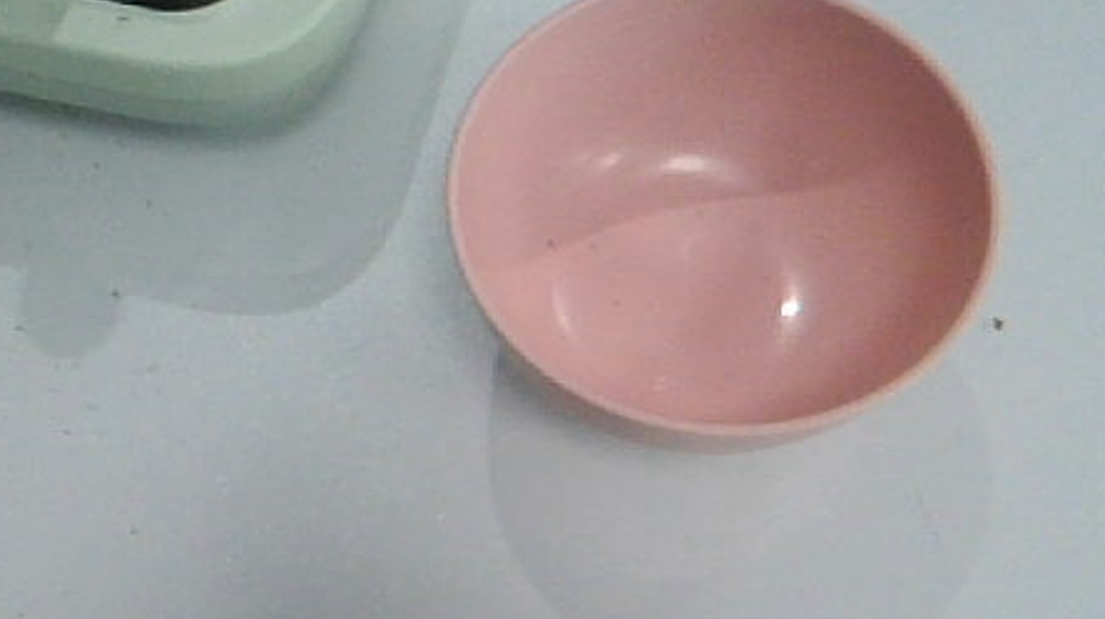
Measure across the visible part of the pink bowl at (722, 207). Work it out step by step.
True size ~ 13.3 cm
Edges: (449, 205), (994, 205)
Apparent size = 994 - 449 = 545 px
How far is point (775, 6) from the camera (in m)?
0.34
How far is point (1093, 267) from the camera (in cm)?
35.7
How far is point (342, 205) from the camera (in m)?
0.38
